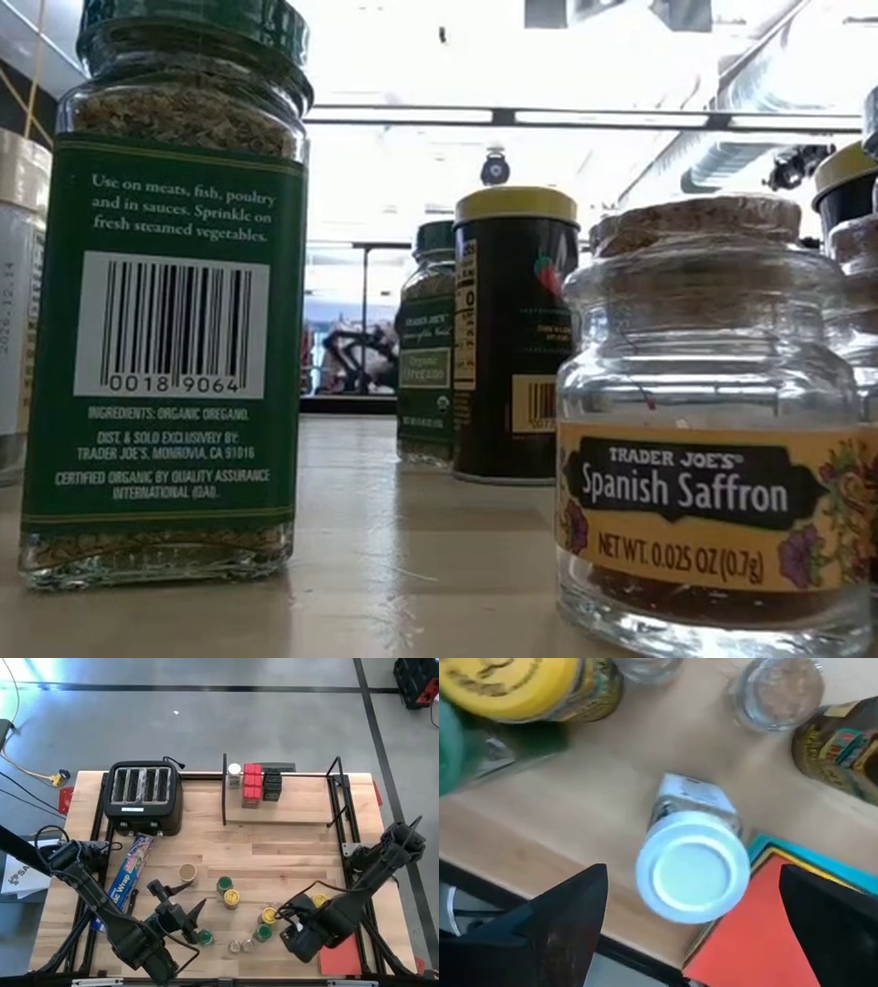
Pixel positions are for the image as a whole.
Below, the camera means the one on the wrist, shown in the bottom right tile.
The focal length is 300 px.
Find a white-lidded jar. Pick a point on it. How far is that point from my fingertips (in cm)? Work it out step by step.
Where the fingertips would meet: pixel (696, 876), depth ≈ 10.9 cm
White-lidded jar: pixel (691, 871), depth ≈ 11.6 cm
Ahead = object depth - fingertip depth = 11.6 - 10.9 = 0.7 cm
Right of the fingertips ≈ -0.1 cm
Down from the fingertips ≈ -0.1 cm
Straight-line distance = sqrt(ahead^2 + right^2 + down^2) = sqrt(0.7^2 + (-0.1)^2 + (-0.1)^2) = 0.7 cm
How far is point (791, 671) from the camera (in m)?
0.135
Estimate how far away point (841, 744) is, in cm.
14.5
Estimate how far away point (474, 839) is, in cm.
23.3
